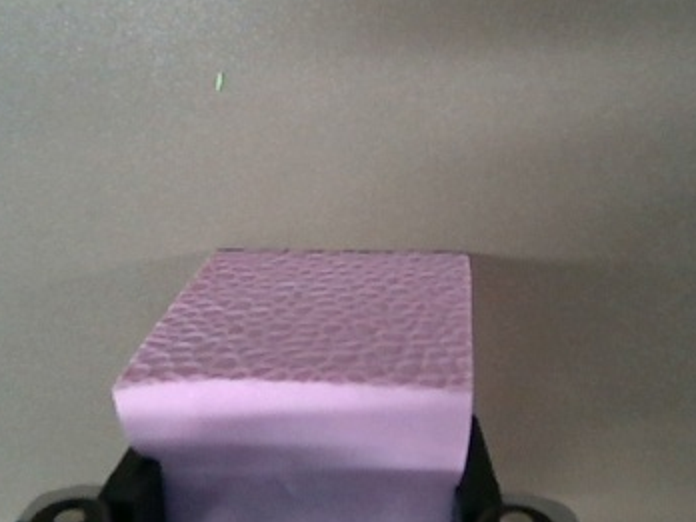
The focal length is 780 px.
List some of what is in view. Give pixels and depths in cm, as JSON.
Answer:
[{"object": "pale pink block", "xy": [309, 393], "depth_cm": 13.1}]

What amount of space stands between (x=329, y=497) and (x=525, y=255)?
7.2 cm

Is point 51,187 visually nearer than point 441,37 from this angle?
No

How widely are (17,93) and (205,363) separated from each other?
8.7cm

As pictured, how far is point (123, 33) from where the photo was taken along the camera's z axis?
0.170 m

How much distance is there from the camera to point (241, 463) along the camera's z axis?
0.137 metres

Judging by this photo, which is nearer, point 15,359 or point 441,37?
point 441,37

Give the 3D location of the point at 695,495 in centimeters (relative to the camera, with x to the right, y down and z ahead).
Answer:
(8.5, 5.7, 19.5)

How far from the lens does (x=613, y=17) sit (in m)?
0.155

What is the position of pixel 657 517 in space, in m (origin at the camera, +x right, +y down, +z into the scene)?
(0.077, 0.063, 0.198)

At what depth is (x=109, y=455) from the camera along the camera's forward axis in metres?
0.213

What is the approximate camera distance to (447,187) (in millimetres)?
173

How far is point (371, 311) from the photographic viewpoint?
0.154 meters

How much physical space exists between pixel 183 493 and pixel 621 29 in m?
0.124

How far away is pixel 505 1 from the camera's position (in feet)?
0.514

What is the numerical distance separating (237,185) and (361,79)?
0.038 meters

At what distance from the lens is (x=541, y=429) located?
193 millimetres

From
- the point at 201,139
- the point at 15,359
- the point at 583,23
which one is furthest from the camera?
the point at 15,359
